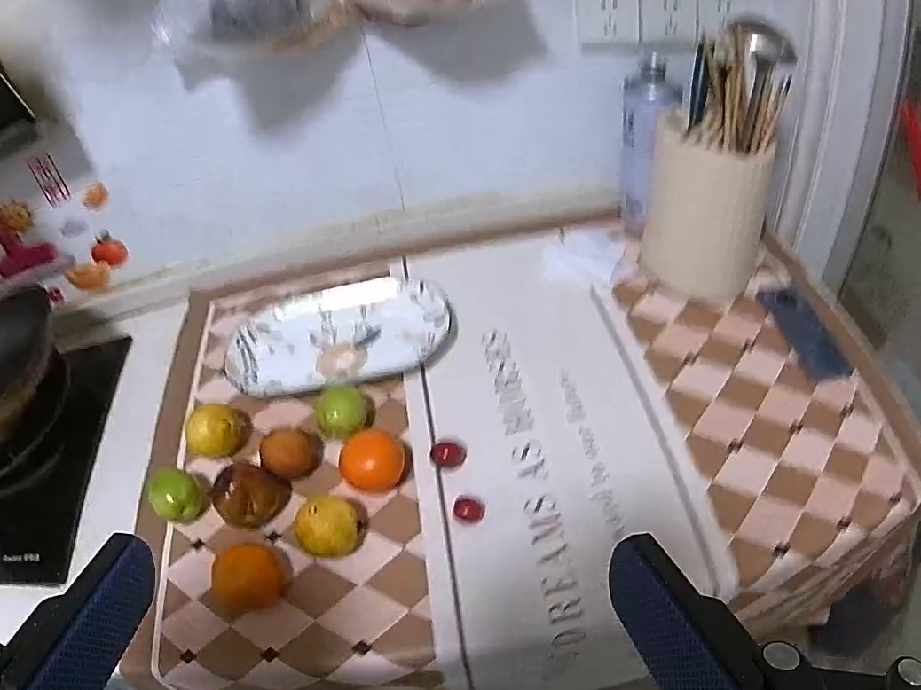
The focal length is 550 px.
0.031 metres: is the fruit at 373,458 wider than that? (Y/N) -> Y
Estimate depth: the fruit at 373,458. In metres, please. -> About 0.502 metres
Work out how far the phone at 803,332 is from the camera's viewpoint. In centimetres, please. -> About 51.2 centimetres
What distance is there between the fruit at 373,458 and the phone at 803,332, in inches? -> About 20.9 inches
